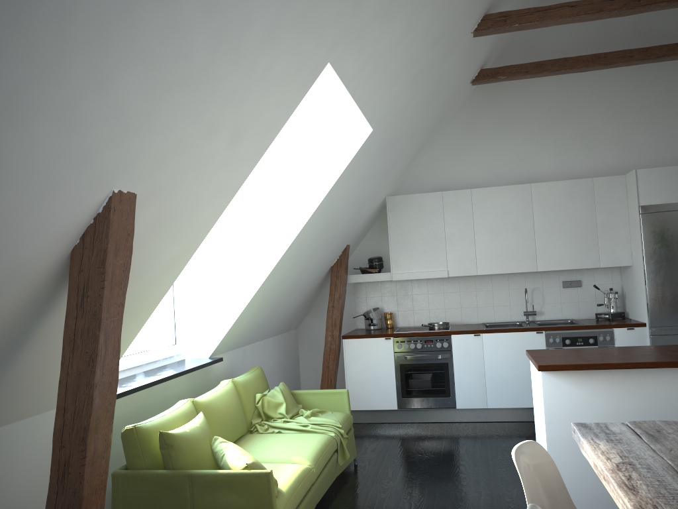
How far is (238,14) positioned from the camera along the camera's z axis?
207 centimetres

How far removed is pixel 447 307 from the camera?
662cm

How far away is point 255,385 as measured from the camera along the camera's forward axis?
4521 millimetres

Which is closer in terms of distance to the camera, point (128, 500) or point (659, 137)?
point (128, 500)

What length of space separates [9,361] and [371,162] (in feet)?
10.7

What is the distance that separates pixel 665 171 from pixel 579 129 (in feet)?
3.76

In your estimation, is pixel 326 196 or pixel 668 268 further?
pixel 668 268

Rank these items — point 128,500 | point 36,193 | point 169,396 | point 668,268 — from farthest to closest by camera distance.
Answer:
point 668,268 → point 169,396 → point 128,500 → point 36,193

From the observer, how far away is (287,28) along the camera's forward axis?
241 centimetres

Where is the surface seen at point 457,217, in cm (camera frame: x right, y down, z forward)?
(125, -39, 617)

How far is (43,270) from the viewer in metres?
2.07

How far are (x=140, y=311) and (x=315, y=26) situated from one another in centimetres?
162

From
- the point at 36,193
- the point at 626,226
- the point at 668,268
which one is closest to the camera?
the point at 36,193

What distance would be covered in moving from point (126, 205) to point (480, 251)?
14.9ft

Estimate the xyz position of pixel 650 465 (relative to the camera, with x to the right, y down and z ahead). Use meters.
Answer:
(1.08, 0.73, 2.03)

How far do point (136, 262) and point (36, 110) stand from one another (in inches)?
43.5

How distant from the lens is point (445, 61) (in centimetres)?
485

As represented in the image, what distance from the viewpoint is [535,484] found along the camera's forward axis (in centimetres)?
226

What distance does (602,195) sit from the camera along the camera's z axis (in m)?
5.88

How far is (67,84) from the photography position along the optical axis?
1.62 m

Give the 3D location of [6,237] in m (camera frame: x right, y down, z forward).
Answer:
(-1.02, -0.05, 1.81)

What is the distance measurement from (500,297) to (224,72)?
4952 millimetres

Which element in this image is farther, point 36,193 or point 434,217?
point 434,217
